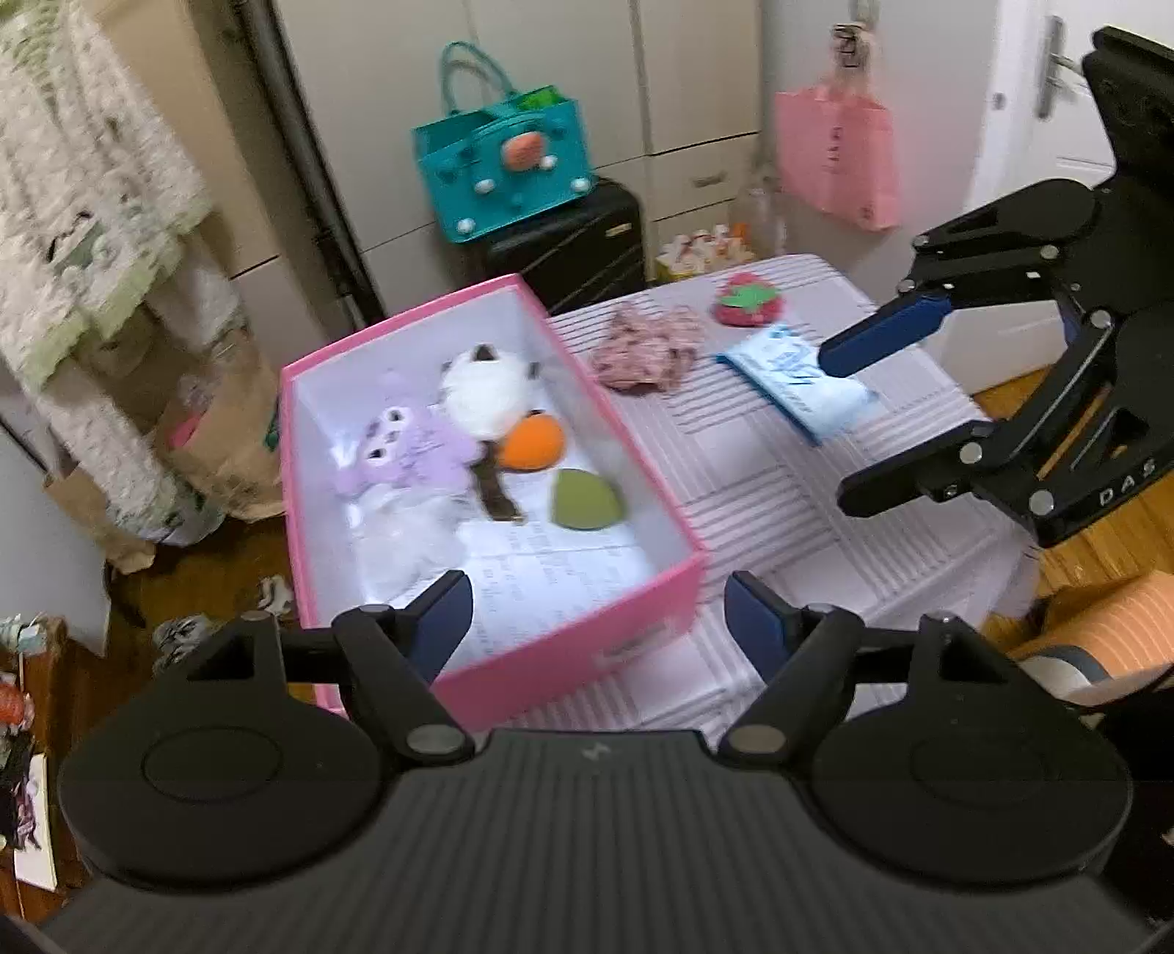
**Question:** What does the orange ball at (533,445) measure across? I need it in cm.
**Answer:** 5.1

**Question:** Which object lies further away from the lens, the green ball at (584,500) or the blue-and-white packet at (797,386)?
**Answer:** blue-and-white packet

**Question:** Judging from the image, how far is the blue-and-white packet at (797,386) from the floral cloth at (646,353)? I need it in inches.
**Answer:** 5.2

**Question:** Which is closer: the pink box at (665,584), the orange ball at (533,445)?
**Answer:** pink box

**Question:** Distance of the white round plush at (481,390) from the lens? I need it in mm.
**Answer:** 403

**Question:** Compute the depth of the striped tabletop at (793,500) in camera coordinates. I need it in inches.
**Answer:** 15.3

